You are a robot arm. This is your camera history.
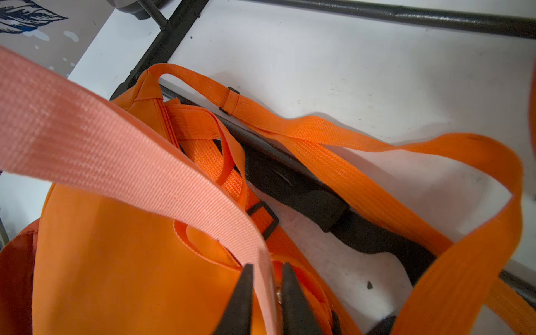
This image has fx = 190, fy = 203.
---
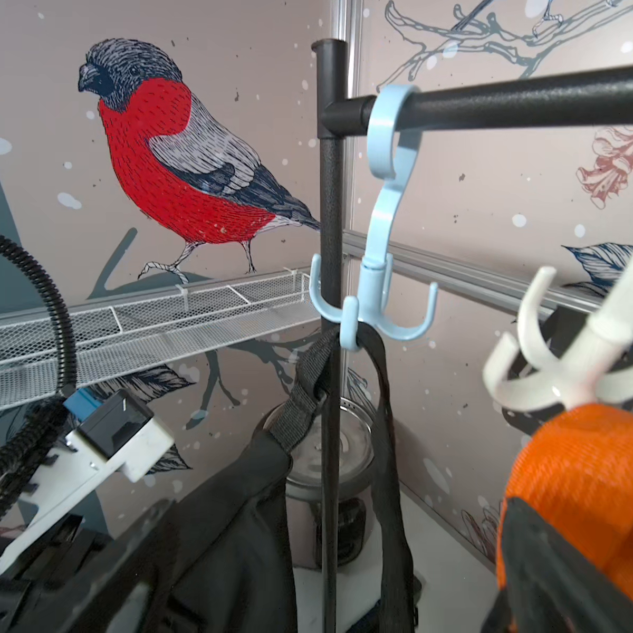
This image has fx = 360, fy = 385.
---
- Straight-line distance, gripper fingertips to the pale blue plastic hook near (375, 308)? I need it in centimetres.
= 13.2
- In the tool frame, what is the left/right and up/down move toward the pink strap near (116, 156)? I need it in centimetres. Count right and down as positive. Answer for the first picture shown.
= [-7.2, -5.1]
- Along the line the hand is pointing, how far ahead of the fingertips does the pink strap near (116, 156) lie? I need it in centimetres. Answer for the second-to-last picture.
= 1.9
